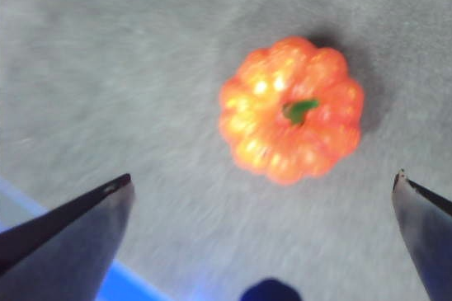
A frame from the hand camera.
the orange pumpkin at pixel (292, 101) grasp width: 8 cm
distance from camera to the orange pumpkin at pixel (292, 101): 20 cm
